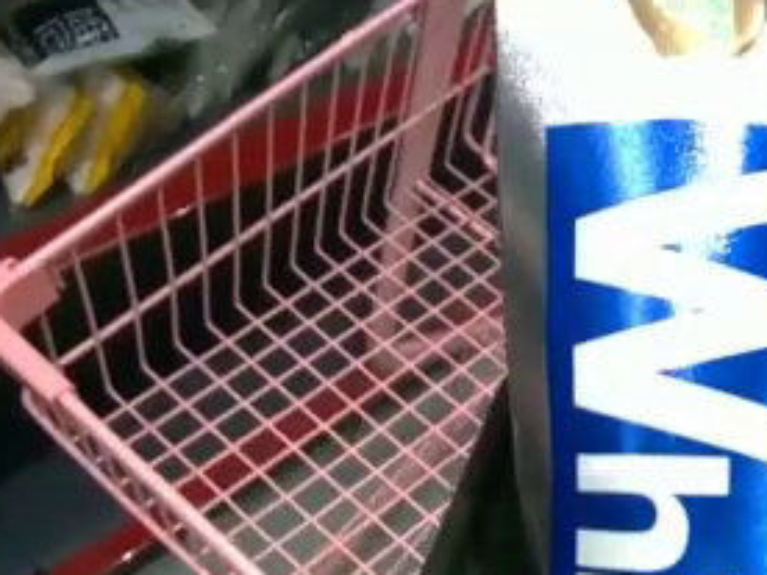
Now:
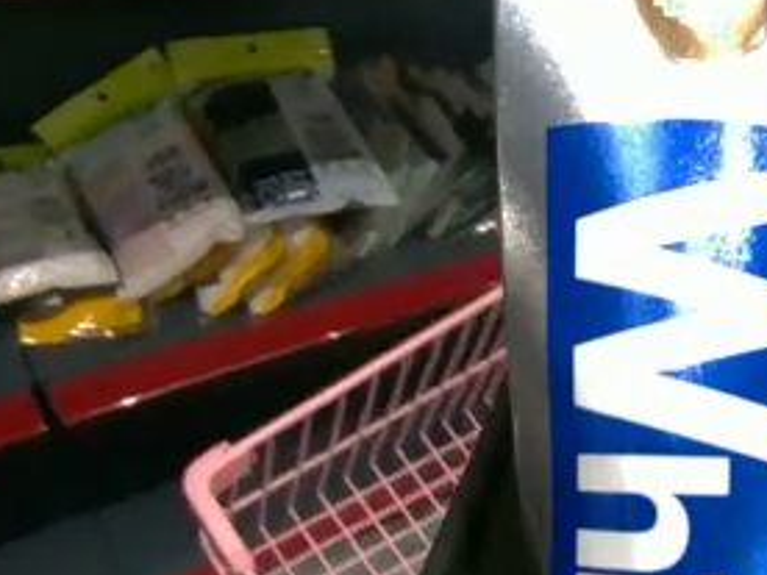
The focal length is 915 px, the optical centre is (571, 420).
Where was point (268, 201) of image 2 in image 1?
[54, 48]
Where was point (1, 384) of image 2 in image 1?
out of view
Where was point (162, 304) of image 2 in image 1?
out of view
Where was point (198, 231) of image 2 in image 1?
out of view
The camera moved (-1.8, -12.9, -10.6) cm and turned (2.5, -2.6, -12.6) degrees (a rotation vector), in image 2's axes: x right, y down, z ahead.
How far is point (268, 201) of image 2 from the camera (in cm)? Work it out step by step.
In image 1: (54, 48)
Lens distortion: small
Without the rotation = (54, 48) rotated by (-2.5, 2.6, 12.6) degrees = (201, 6)
Parallax in y = 6 - 201 = -195 px
Pixels from centre = 6 - 420 = -414 px
Depth = (focal length * move down - pixels from centre * move ahead) / parallax = (915 * (-12.9) - (-414) * (-10.6)) / (-195) = (-11803.5 - 4388.4) / (-195) = -16191.9 / (-195) = 83.0 cm
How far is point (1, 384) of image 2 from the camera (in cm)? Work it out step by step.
In image 1: out of view, so can't triangulate
Depth ≈ 78.6 cm
